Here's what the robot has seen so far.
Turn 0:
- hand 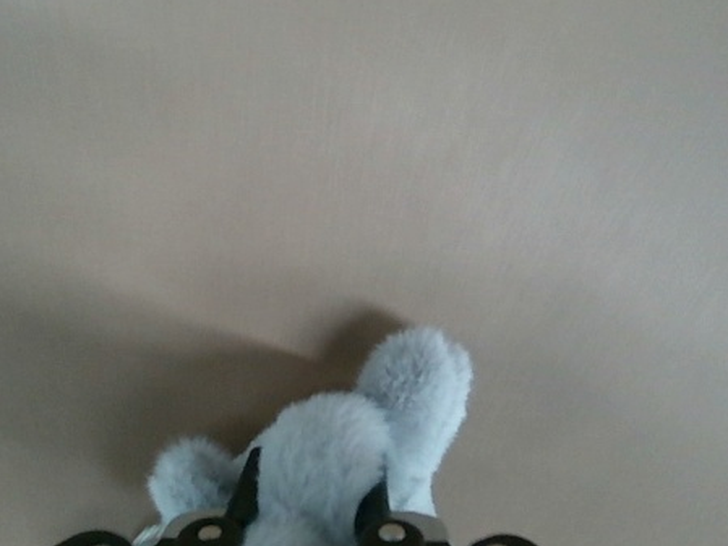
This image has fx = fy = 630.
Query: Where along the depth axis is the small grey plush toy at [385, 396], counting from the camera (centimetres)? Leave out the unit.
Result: 15.2
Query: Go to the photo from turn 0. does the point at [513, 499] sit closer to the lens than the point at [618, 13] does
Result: No.
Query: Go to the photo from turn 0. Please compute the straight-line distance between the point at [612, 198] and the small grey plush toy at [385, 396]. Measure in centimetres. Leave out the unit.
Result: 9.6
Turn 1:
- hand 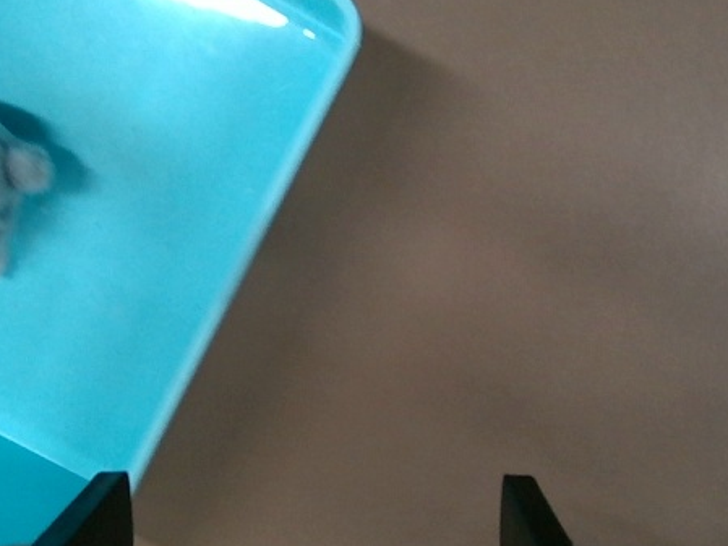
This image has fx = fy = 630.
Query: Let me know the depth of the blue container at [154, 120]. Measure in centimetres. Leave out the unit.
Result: 31.6
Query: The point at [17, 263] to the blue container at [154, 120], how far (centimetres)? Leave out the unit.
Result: 11.6
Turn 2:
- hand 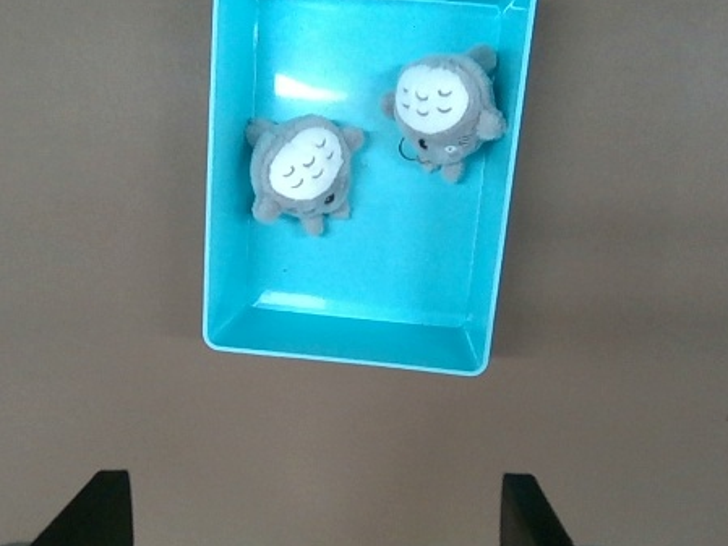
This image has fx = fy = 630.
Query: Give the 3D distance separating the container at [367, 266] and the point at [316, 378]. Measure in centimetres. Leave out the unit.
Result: 12.8
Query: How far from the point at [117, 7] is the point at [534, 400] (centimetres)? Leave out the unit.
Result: 55.1
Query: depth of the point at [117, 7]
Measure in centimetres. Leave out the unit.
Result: 57.5
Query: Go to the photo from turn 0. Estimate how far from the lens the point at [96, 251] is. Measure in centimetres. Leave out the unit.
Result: 16.3
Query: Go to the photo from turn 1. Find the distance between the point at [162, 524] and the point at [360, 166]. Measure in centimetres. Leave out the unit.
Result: 25.6
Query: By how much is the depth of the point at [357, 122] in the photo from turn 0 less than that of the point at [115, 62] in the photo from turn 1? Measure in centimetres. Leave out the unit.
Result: 13.9
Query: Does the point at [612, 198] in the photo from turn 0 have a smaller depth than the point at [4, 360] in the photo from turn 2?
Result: Yes.
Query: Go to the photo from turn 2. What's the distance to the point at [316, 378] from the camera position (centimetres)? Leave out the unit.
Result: 64.3
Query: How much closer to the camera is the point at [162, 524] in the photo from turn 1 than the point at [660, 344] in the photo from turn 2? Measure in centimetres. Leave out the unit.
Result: 22.3
